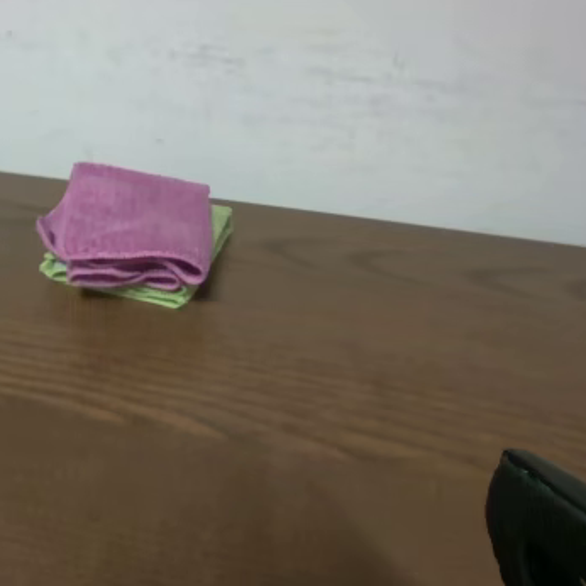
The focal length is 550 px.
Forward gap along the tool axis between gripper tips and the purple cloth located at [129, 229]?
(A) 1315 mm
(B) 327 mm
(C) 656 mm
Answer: (B)
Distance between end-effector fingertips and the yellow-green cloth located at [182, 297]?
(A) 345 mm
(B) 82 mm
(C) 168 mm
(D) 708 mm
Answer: (A)
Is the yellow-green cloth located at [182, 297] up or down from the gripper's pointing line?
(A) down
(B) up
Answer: (A)
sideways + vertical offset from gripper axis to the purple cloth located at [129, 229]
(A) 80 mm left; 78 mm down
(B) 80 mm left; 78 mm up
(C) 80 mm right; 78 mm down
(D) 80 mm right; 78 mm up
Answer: (A)
